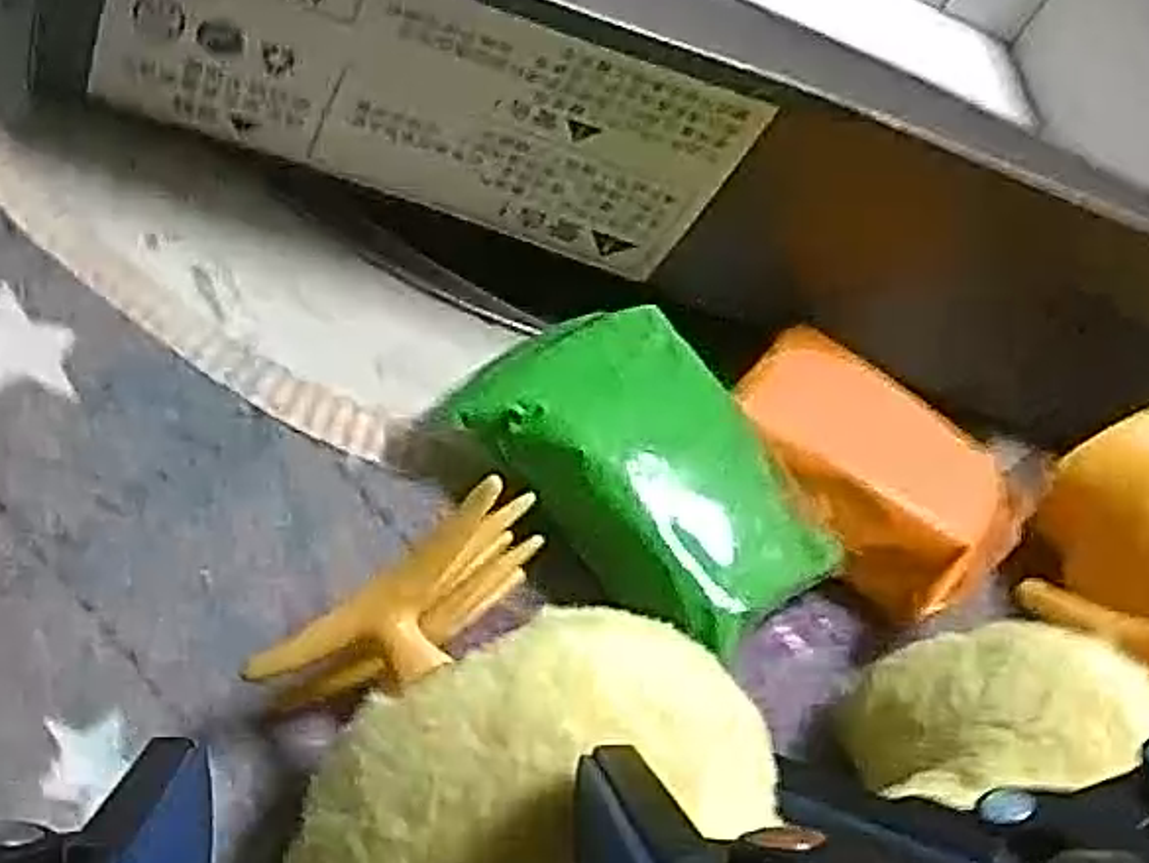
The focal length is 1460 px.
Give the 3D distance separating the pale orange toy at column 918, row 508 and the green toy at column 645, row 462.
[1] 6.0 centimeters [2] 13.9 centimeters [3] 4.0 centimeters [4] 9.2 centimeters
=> 1
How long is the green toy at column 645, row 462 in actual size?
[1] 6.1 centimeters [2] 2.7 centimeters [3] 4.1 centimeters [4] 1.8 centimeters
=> 1
